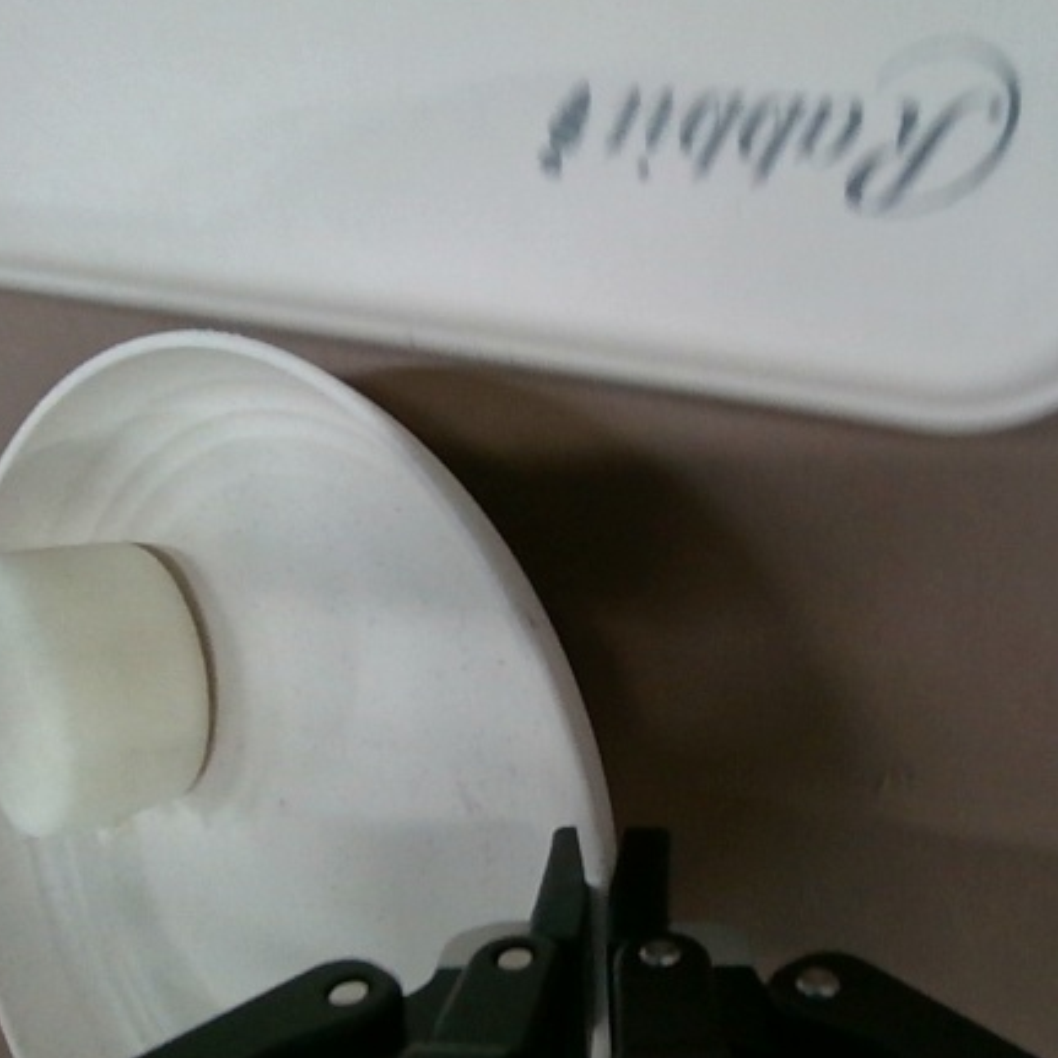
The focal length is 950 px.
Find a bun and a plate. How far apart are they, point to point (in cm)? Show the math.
Bun: at (87, 688), depth ≈ 19.1 cm
Plate: at (352, 757), depth ≈ 19.9 cm
Gap in the image plane ≈ 5.4 cm
Depth gap = 19.9 − 19.1 = 0.8 cm
Distance = √(gap in the image plane² + depth gap²) = √(5.4² + 0.8²) = 5.5 cm
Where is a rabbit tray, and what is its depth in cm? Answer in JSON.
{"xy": [622, 165], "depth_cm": 17.8}
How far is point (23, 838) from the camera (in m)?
0.227
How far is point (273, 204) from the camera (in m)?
0.207
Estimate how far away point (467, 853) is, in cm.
18.4
